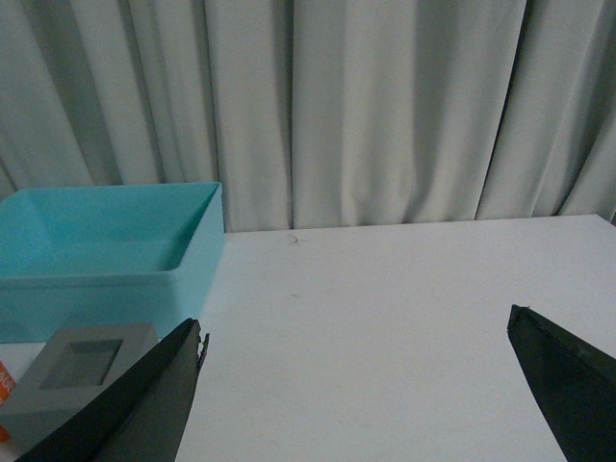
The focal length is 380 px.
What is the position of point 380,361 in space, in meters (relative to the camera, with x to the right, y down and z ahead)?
(0.080, 0.139, 0.423)

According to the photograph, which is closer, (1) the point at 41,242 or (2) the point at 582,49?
(2) the point at 582,49

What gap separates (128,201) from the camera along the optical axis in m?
0.60

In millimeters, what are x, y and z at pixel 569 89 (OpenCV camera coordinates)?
(378, -213, 550)

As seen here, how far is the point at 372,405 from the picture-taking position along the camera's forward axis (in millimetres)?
376

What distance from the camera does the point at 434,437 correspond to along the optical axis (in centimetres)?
34.6

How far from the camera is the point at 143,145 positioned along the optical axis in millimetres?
582

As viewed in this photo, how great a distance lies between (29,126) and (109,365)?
40.6 cm

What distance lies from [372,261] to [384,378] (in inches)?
8.49

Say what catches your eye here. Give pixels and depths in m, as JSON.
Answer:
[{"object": "square-recess cube", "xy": [82, 366], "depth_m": 0.347}]

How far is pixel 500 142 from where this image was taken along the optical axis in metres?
0.61

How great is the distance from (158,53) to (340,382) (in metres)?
0.48

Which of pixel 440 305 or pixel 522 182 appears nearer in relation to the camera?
pixel 440 305

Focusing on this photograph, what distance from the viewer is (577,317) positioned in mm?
472

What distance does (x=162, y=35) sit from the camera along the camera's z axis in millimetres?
491

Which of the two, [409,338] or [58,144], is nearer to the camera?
[409,338]

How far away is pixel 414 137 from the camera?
2.012 feet

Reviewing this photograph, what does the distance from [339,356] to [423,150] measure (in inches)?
14.43
